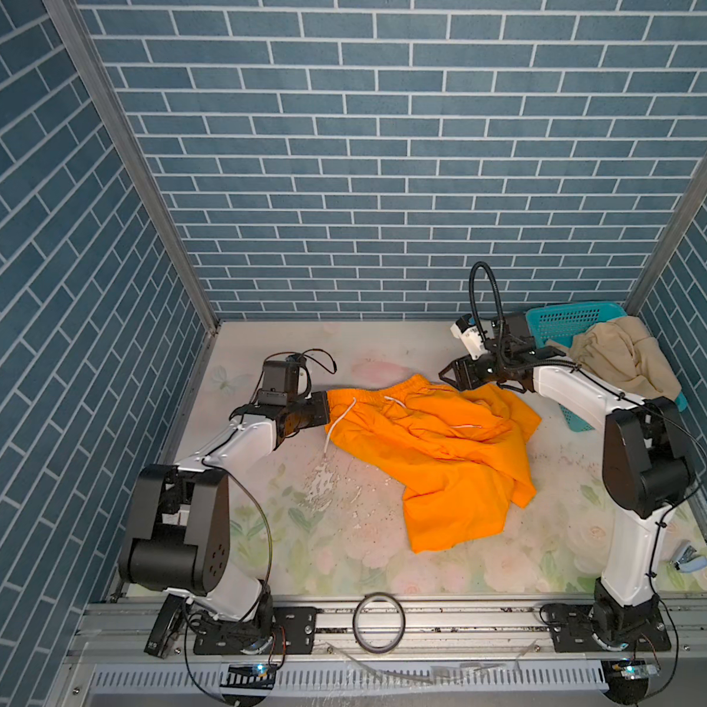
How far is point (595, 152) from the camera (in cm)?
91.5
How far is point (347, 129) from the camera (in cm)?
87.6
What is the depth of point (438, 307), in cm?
126.0
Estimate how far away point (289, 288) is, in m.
1.212
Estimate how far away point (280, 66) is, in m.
0.798
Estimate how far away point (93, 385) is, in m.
0.796
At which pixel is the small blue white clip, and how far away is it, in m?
(689, 561), 0.809 m
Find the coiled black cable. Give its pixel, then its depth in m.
(395, 643), 0.733 m
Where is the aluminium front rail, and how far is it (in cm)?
(430, 655), 73.4 cm
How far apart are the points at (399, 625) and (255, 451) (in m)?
0.413
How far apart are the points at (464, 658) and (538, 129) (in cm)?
99.4
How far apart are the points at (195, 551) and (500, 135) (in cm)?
89.3
